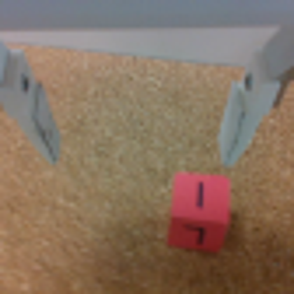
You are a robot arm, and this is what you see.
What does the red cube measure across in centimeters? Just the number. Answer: 3.3
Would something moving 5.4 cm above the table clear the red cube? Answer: yes
